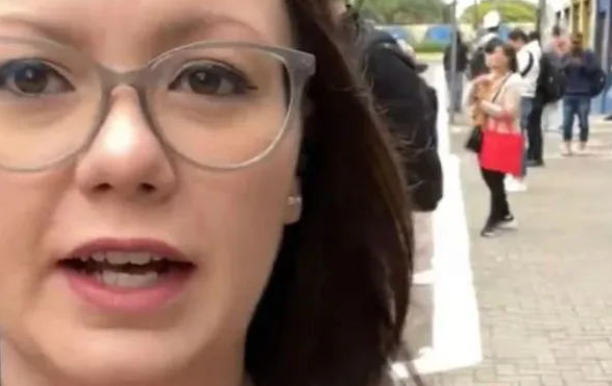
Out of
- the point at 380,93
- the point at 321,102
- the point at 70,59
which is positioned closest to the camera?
the point at 70,59

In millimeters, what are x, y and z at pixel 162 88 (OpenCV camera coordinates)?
(-122, -89, 1101)

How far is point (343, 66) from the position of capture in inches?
52.6

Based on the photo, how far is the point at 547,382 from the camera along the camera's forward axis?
20.5ft

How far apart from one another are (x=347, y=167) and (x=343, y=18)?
0.52 feet

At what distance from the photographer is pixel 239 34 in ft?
3.77

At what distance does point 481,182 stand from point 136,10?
518 inches

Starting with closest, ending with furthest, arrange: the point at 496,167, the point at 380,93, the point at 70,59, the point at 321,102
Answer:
1. the point at 70,59
2. the point at 321,102
3. the point at 380,93
4. the point at 496,167

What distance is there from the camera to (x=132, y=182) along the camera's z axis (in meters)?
1.06

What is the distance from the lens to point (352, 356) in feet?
4.82

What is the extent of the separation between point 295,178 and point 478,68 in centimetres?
1883

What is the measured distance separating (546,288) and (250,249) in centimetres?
743

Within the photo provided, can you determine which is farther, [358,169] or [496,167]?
[496,167]

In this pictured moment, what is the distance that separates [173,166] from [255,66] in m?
0.13

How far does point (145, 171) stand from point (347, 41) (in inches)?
15.5

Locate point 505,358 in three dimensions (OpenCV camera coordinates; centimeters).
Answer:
(100, 83, 664)

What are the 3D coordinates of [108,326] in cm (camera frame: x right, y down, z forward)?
(-17, 11, 109)

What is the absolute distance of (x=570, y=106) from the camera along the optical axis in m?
17.3

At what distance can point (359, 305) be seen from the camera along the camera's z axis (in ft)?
4.87

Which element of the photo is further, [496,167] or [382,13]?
[496,167]

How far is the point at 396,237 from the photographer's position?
148 cm

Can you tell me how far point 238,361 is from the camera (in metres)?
1.30

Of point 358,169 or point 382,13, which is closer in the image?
point 358,169
